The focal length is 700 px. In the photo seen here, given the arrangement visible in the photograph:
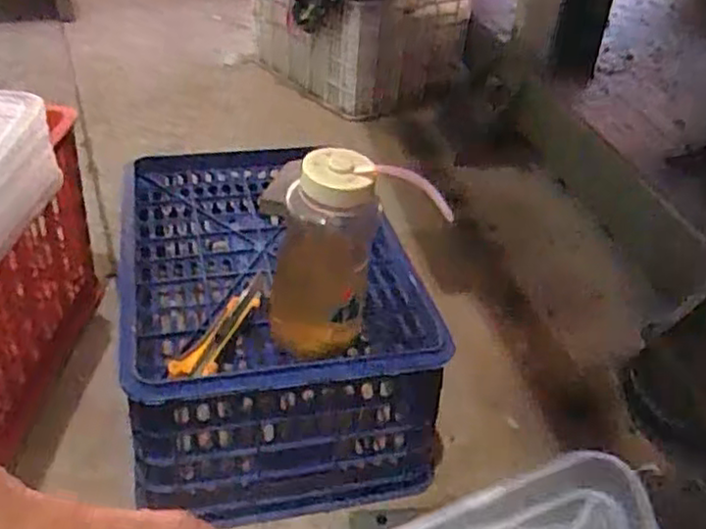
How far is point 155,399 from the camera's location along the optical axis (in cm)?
61.8

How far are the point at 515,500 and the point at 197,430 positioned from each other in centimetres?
38.3

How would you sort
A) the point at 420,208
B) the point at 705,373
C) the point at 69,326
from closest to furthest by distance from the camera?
the point at 705,373
the point at 69,326
the point at 420,208

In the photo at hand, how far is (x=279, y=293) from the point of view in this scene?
2.387ft

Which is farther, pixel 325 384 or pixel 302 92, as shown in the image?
pixel 302 92

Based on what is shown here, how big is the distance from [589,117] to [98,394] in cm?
93.9

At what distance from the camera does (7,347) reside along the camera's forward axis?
0.82 meters

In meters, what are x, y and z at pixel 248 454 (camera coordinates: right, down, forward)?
(-0.104, 0.188, 0.691)

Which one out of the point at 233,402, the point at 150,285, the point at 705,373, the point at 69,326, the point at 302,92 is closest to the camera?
the point at 233,402

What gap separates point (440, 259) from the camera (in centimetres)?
121.9

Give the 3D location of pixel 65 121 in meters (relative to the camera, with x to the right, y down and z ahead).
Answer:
(-0.363, -0.180, 0.865)

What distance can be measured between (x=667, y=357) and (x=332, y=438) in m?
0.46

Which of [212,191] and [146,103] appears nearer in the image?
[212,191]

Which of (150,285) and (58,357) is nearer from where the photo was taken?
(150,285)

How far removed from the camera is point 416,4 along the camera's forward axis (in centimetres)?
152.8

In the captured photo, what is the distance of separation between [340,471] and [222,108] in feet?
3.86

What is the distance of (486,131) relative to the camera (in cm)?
151.9

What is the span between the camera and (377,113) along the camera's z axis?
1.60 meters

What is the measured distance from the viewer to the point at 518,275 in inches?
46.52

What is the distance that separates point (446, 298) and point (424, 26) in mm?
835

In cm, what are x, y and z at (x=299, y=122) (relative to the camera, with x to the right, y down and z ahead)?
(-13.0, -34.3, 168.0)

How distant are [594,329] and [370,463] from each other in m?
0.43

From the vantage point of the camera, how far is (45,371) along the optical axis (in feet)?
2.95
